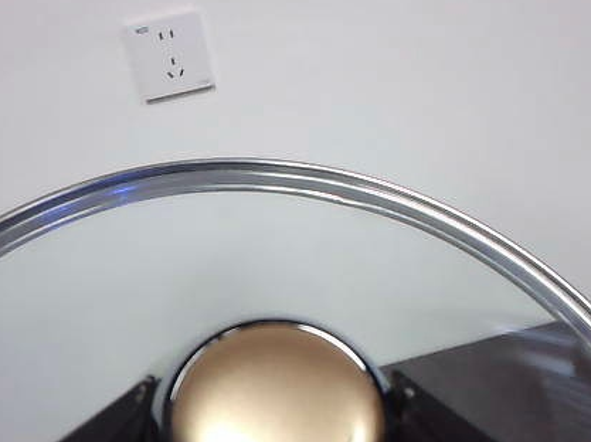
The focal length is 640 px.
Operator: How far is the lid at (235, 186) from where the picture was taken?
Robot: 23.6 cm
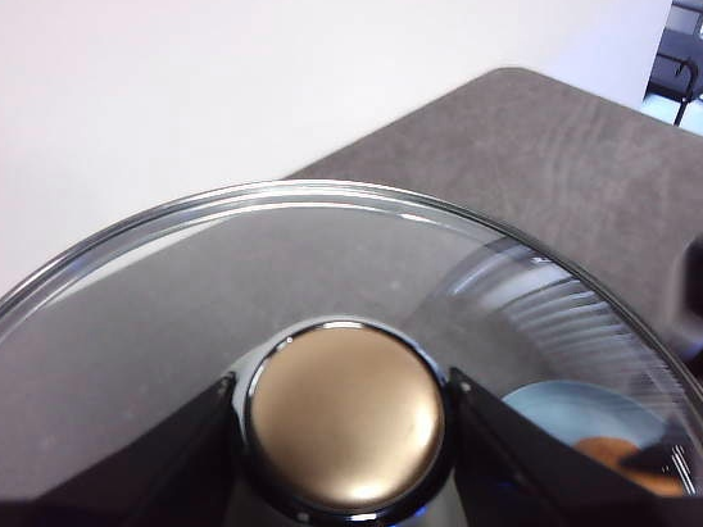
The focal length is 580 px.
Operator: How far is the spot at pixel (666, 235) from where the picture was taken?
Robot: 76.4 cm
